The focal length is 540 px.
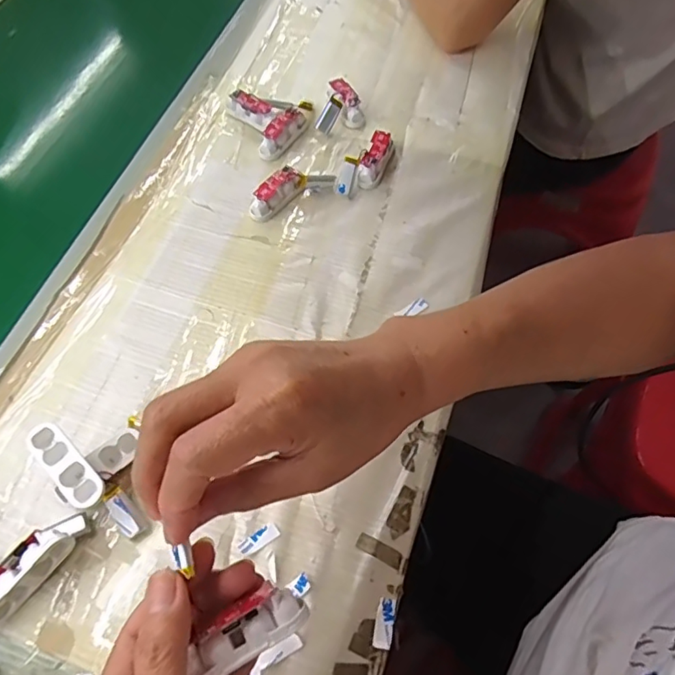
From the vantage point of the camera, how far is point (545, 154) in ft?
2.589

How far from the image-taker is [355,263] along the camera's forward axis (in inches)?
17.52

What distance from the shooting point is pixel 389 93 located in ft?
1.796

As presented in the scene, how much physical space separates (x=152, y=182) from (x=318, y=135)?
0.534 feet

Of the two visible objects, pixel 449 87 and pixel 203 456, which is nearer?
pixel 203 456

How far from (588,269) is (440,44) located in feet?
1.284

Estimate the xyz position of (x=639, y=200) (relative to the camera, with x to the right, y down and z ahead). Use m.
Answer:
(0.479, -0.217, 0.850)

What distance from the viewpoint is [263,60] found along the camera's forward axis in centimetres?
58.0

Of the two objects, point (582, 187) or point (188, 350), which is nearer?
point (188, 350)

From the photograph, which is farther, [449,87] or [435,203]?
[449,87]

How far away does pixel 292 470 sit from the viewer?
0.236 m

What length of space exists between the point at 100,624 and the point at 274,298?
25.0 cm

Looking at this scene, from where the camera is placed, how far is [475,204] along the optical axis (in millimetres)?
466

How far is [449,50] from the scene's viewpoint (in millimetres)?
587

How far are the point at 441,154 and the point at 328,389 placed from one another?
0.354m

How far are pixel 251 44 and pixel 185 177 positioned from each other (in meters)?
0.203

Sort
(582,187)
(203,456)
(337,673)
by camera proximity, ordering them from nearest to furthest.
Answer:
1. (203,456)
2. (337,673)
3. (582,187)

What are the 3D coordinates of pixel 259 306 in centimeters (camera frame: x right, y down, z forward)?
(-6.2, -2.5, 43.0)

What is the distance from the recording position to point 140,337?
0.418m

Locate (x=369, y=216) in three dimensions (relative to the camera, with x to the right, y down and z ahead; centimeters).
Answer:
(2.8, -10.6, 47.2)

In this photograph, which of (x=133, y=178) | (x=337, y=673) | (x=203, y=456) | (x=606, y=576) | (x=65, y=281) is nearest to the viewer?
(x=203, y=456)

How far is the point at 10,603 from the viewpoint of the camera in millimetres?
322

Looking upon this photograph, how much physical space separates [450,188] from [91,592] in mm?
414
